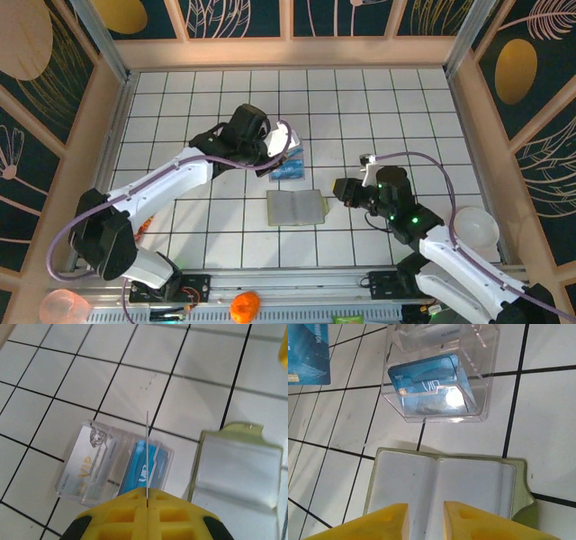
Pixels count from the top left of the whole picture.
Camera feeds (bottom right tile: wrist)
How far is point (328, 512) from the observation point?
37.1cm

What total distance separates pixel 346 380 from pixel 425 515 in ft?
0.95

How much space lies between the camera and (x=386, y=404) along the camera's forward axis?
350mm

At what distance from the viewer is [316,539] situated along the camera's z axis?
67 mm

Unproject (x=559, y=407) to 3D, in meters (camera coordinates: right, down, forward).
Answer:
(0.095, -0.018, 0.206)

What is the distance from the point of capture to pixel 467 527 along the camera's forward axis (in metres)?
0.07

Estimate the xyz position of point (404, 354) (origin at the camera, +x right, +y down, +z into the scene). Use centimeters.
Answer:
(-3.1, -8.8, 30.4)

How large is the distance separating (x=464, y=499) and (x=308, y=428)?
372mm

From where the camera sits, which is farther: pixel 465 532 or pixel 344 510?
pixel 344 510

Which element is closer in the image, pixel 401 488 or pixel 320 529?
pixel 401 488

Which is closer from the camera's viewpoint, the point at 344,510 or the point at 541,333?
the point at 541,333

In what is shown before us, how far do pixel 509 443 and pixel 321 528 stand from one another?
0.28 meters

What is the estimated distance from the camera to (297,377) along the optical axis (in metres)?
0.17

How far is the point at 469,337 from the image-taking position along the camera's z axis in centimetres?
23.3

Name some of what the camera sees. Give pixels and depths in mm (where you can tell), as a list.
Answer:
- blue card [426,386]: 257 mm
- clear plastic box [436,352]

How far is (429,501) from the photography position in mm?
246

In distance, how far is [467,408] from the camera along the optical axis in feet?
0.80
